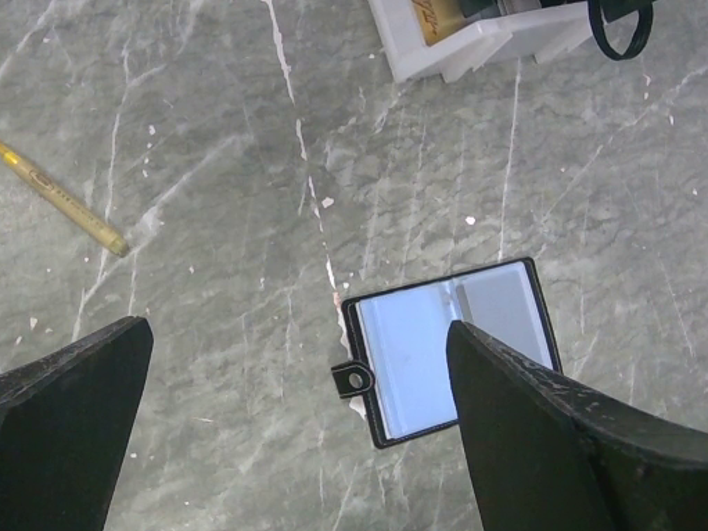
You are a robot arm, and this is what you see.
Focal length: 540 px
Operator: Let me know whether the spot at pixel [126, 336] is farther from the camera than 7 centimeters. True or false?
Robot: True.
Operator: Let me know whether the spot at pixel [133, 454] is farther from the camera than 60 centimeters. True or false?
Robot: False.
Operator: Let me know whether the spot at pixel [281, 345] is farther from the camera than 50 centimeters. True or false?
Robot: False.
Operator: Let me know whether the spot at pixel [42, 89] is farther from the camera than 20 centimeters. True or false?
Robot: True.
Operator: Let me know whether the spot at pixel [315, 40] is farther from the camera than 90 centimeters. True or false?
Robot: False.
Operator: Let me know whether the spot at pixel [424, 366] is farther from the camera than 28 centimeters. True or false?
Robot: True.
